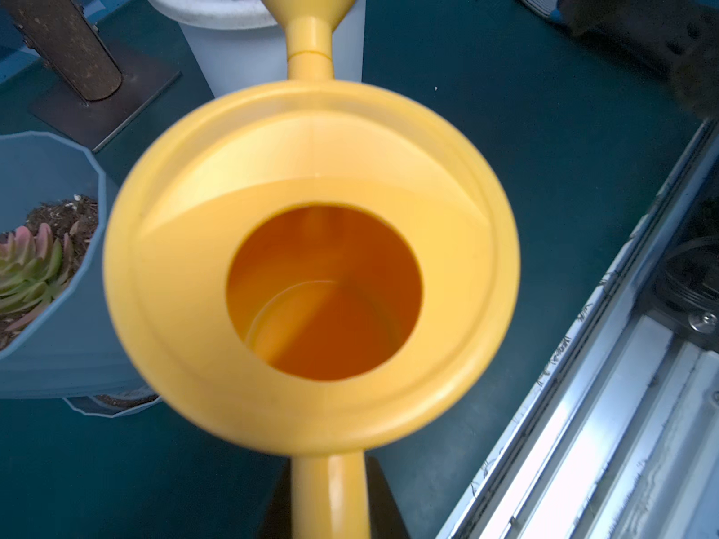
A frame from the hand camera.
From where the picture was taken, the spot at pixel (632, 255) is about 269 mm away.
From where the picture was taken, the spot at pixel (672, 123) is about 329 mm away.
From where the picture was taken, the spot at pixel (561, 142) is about 321 mm away.
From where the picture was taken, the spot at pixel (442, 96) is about 351 mm away.
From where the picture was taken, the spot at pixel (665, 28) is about 337 mm away.
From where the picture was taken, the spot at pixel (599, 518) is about 191 mm away.
